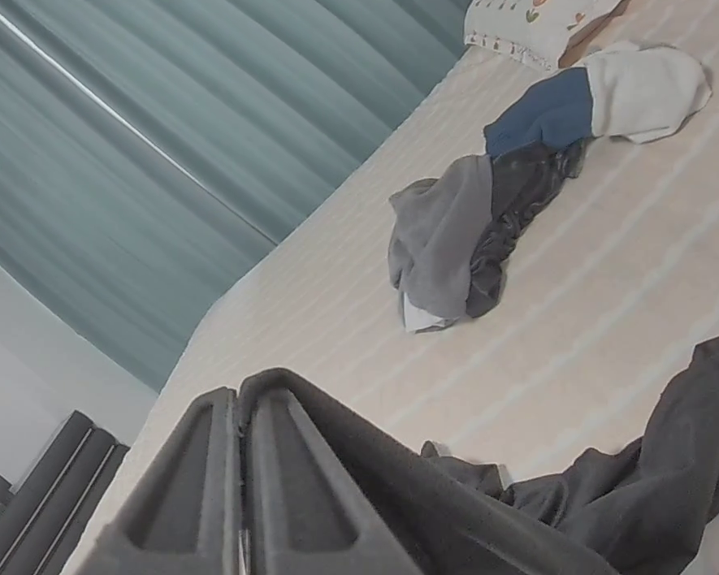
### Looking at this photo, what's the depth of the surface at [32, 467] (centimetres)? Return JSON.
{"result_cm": 216.5}

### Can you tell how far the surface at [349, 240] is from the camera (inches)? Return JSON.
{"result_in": 42.9}

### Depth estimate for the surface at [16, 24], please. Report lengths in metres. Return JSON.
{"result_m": 1.309}

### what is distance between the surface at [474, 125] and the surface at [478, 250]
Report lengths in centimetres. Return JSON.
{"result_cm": 43.8}

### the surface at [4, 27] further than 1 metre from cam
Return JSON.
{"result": true}

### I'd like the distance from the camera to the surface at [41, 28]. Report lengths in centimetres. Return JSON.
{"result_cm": 134.3}

